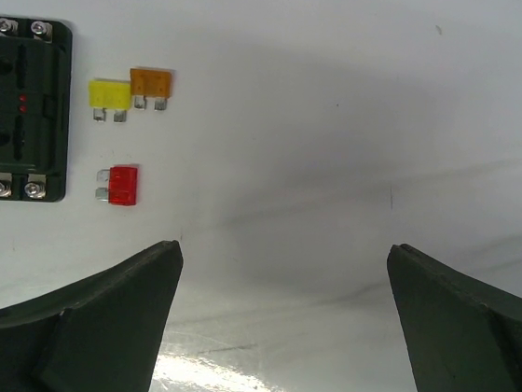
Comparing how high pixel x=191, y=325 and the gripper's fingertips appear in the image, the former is lower.
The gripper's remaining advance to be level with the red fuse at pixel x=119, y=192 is 3.6 cm.
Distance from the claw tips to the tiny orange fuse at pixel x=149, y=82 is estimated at 10.4 cm.
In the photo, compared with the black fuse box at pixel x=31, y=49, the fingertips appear lower.
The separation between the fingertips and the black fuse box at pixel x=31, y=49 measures 13.7 cm.
